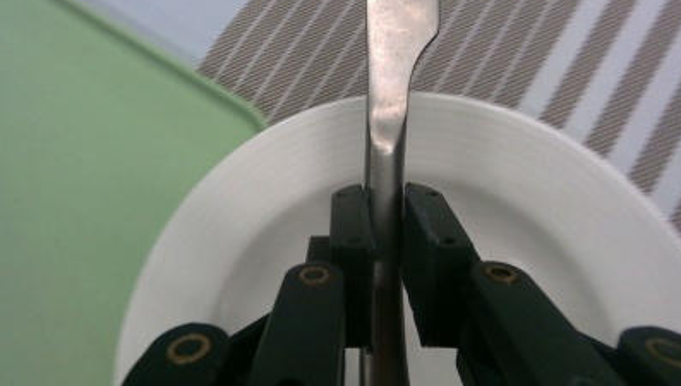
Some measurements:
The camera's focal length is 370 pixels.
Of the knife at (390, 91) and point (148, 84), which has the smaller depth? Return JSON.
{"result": "knife at (390, 91)"}
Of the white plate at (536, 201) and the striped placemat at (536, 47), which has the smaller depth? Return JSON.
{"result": "white plate"}
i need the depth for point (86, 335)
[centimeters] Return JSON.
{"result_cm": 18.1}
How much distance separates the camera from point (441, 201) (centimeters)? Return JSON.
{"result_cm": 9.1}
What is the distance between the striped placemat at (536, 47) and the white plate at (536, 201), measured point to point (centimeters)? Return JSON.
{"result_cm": 8.8}
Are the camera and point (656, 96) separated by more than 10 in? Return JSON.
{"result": false}
